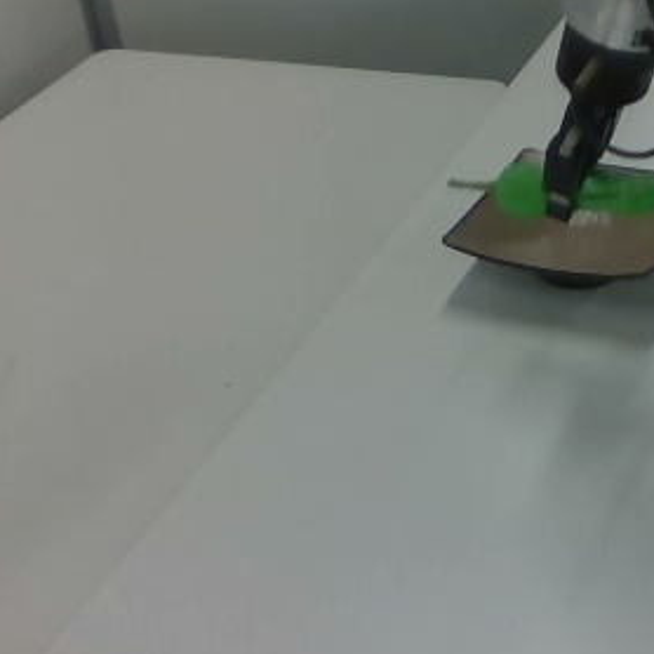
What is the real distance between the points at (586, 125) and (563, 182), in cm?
5.6
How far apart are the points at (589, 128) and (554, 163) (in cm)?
3.7
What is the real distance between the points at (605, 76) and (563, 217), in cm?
14.5
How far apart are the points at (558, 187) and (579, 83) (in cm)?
9.0
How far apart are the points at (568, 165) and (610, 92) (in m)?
0.063
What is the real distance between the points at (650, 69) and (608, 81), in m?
0.035
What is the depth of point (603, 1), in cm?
100.6
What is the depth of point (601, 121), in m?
1.105
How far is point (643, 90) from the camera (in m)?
1.079
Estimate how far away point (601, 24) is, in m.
1.019
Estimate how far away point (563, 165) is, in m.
1.091
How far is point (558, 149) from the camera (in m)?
1.081
